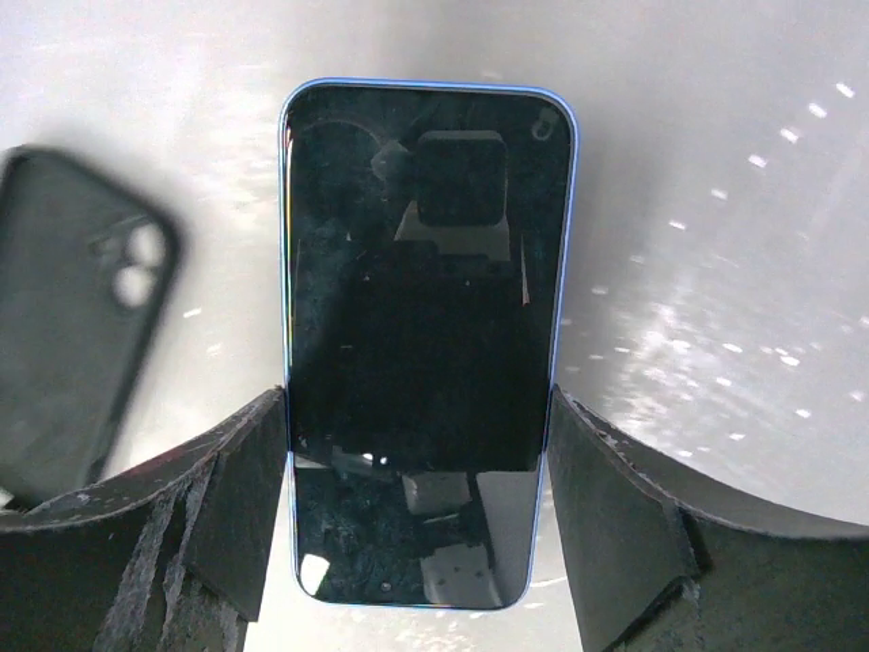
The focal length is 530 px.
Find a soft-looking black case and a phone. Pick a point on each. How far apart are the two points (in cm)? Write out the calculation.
Soft-looking black case: pixel (74, 345), depth ≈ 21.5 cm
Phone: pixel (427, 193), depth ≈ 13.0 cm
Difference in the image plane ≈ 15.1 cm
Depth difference = 21.5 - 13.0 = 8.5 cm
Distance = sqrt(difference in the image plane^2 + depth difference^2) = sqrt(15.1^2 + 8.5^2) = 17.3 cm
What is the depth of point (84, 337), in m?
0.214
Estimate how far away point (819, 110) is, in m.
0.152
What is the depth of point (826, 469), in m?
0.171
